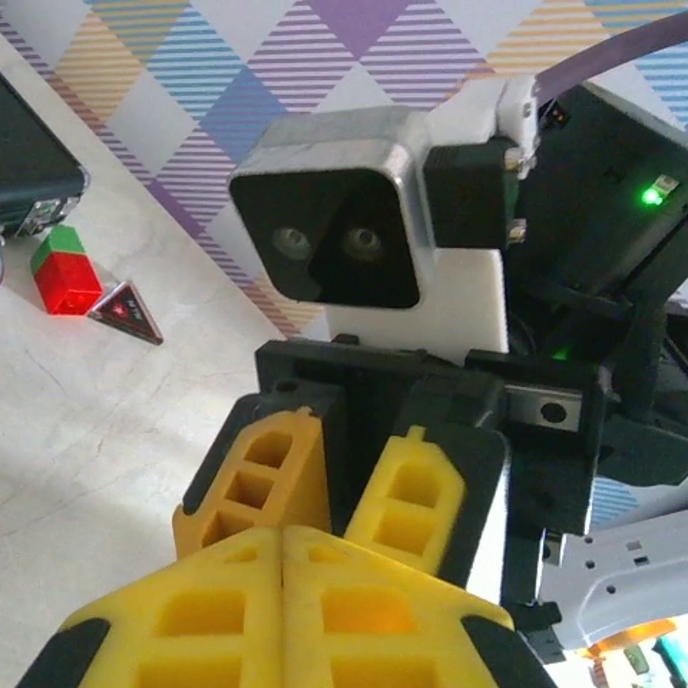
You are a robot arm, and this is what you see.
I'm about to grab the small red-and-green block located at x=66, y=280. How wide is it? 4.3 centimetres wide.
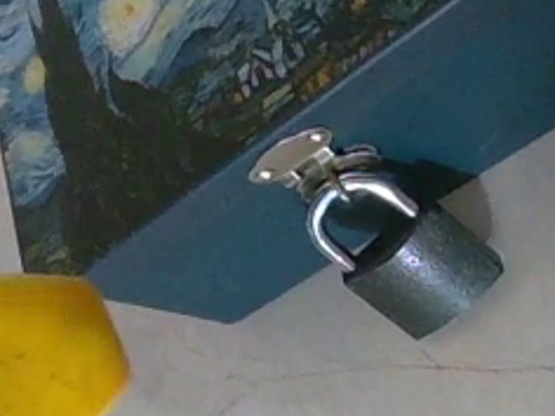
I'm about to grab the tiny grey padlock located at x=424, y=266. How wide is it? 3.0 centimetres wide.
